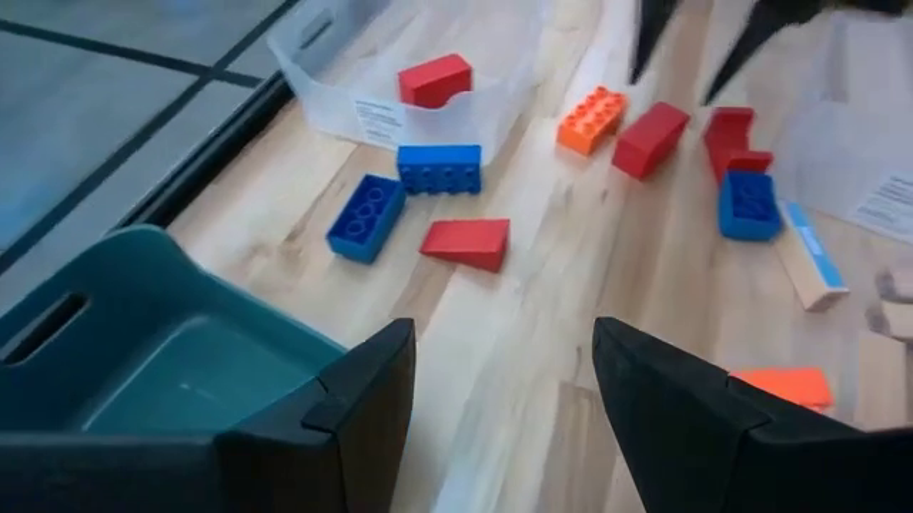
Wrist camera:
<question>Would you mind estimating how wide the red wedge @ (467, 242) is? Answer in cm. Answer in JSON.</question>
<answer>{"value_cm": 3.2}</answer>
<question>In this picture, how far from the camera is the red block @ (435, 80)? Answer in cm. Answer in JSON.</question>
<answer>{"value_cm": 39.2}</answer>
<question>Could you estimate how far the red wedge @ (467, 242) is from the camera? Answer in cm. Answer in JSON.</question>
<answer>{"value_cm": 32.1}</answer>
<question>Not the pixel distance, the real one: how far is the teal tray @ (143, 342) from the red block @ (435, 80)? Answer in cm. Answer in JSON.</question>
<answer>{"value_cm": 29.2}</answer>
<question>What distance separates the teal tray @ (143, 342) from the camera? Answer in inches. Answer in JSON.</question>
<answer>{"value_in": 11.4}</answer>
